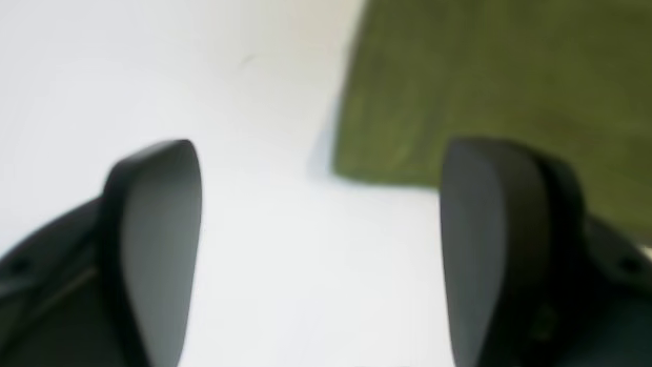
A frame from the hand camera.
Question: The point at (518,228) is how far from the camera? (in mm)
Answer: Approximately 81 millimeters

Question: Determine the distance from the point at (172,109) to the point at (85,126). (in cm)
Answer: Approximately 3 centimeters

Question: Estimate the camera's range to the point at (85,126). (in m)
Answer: Approximately 0.20 meters

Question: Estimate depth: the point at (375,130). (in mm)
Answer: Approximately 209 millimeters

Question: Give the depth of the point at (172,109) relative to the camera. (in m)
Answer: Approximately 0.21 meters

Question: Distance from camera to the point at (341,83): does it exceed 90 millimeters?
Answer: Yes

